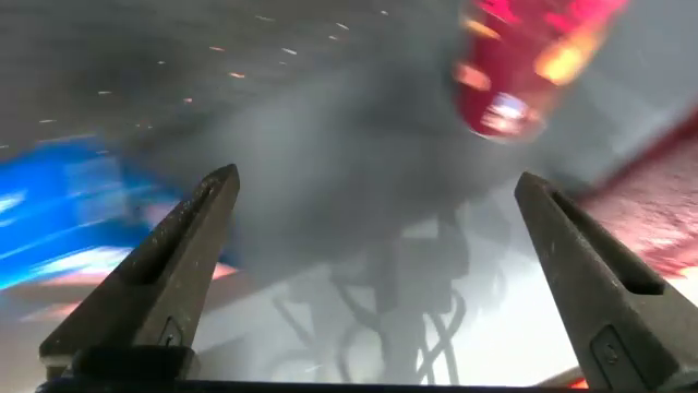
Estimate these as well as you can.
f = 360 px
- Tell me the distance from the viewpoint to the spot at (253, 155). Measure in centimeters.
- Around 28.9 cm.
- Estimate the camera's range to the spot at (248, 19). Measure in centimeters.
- Looks like 26.5 cm.
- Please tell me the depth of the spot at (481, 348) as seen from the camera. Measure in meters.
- It's roughly 0.222 m from the lens.
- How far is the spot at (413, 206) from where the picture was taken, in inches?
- Roughly 10.2 in.
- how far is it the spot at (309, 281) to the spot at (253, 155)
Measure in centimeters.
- I get 11.2 cm.
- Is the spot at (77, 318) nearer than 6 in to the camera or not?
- yep
